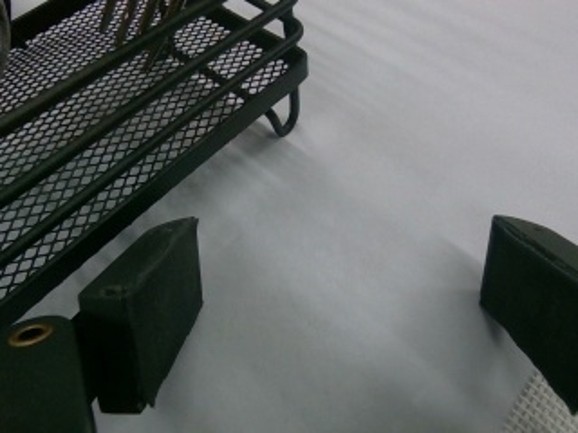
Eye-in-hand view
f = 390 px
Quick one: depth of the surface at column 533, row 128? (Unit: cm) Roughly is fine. 12 cm
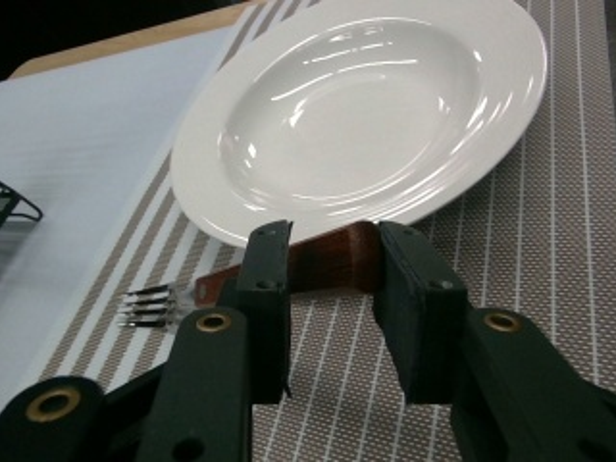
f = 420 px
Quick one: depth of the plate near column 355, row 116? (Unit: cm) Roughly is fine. 26 cm
